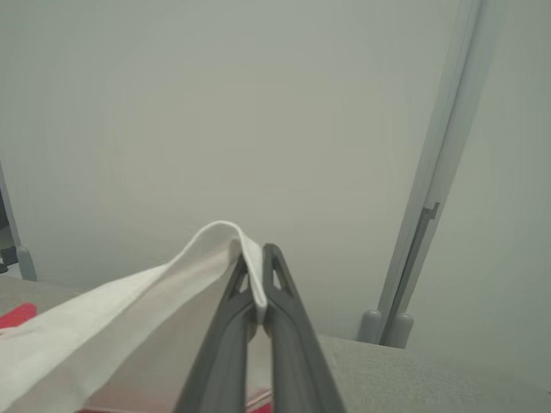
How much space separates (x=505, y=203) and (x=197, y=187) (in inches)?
22.64

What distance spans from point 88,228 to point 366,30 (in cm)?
70.9

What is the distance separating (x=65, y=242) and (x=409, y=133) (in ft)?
2.637

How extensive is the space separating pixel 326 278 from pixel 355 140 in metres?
0.294

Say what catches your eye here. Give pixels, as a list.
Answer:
- white cloth (130, 310)

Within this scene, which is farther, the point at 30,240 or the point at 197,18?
the point at 30,240

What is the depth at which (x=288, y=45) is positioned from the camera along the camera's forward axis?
479 mm

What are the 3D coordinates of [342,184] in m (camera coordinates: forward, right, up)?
(0.549, 0.126, 0.041)

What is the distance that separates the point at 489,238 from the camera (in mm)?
543

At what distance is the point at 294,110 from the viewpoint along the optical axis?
20.23 inches

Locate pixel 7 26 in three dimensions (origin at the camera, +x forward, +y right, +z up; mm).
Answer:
(495, -527, 357)

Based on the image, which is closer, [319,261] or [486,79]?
[486,79]

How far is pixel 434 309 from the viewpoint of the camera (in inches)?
24.12

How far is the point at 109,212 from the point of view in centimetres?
62.2

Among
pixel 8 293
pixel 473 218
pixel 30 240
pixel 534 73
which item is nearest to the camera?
pixel 8 293

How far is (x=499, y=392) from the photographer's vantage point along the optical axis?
30.9 cm

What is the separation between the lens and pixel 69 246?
66.7 cm

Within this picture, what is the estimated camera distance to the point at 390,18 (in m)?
0.455
